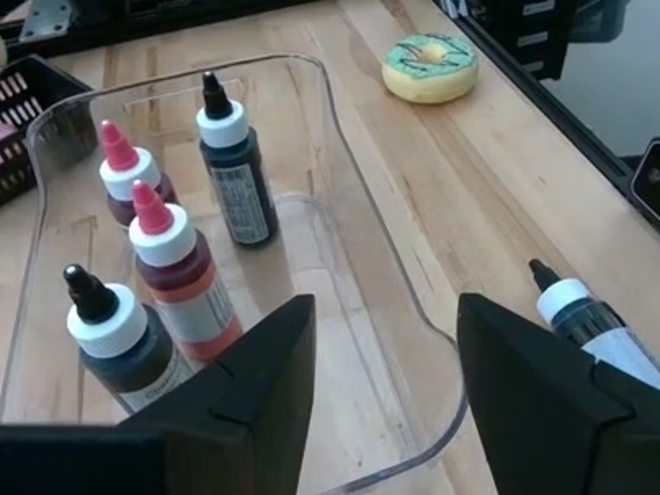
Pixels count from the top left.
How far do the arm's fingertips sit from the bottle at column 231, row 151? Approx. 21.1 cm
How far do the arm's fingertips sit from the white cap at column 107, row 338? Approx. 14.3 cm
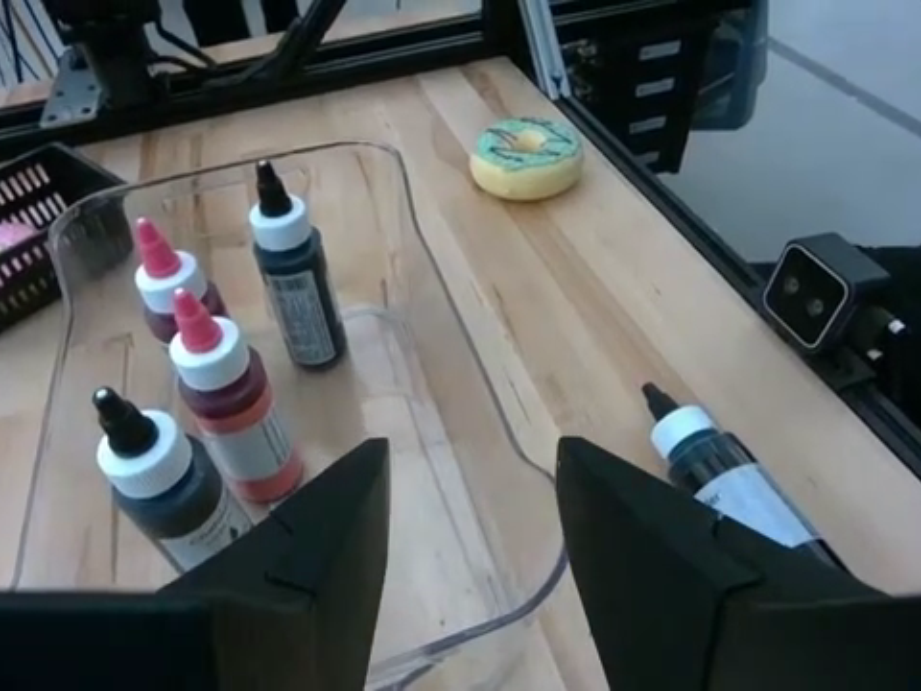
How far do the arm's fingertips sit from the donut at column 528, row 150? Approx. 38.4 cm
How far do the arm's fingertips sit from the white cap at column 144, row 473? Approx. 14.0 cm
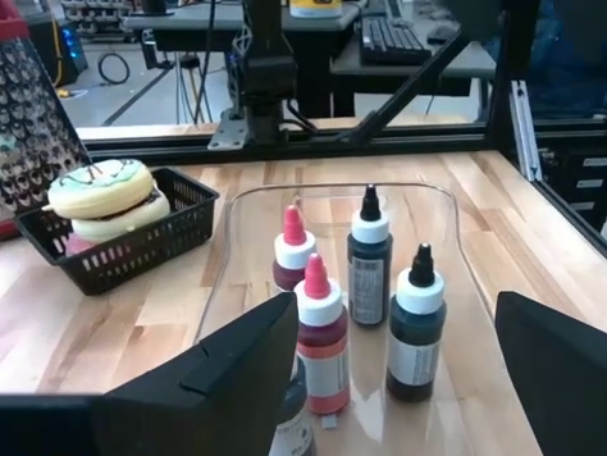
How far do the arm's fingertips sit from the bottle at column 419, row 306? Approx. 13.1 cm
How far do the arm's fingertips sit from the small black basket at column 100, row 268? Approx. 34.9 cm
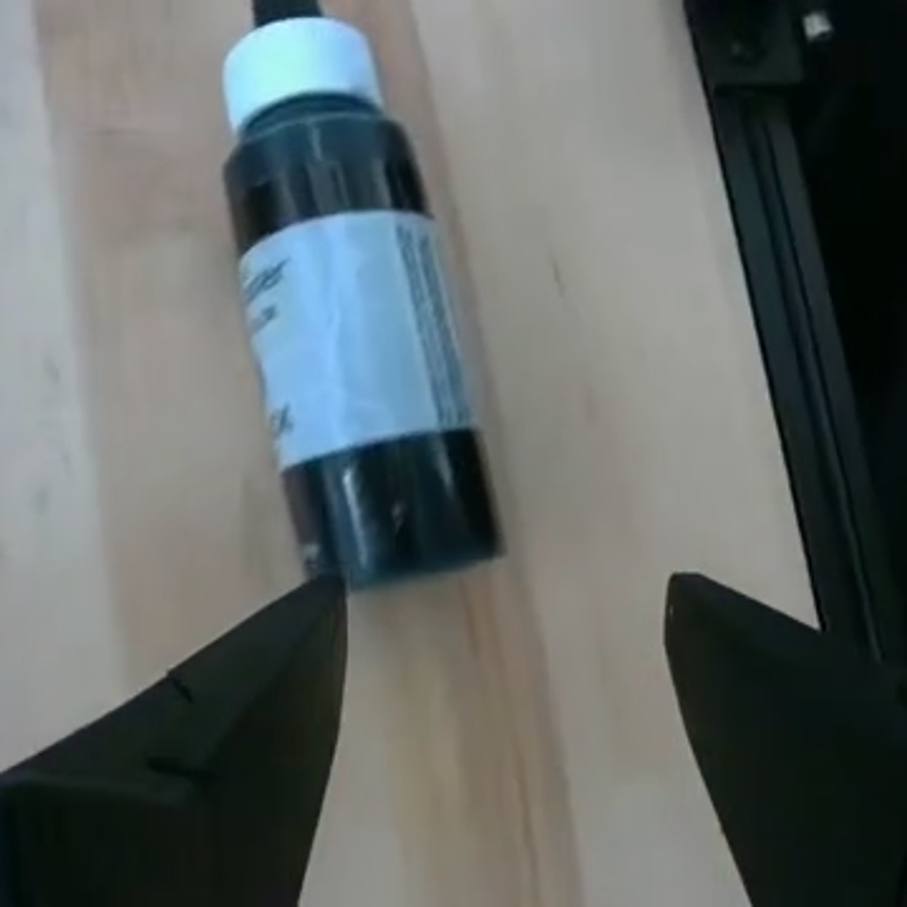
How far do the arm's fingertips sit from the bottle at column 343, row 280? Approx. 5.7 cm
